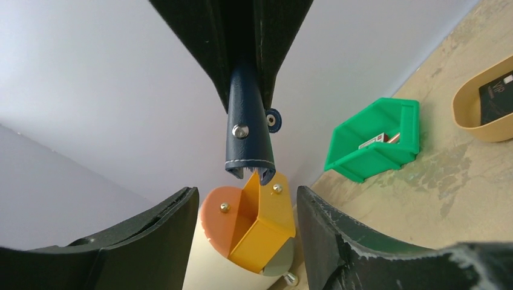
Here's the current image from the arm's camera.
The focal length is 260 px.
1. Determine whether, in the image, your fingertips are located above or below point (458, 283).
above
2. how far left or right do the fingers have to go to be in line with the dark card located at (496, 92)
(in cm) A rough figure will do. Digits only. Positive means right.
32
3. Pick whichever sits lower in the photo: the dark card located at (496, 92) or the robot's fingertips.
the robot's fingertips
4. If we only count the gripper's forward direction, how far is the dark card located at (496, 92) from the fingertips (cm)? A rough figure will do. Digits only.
21
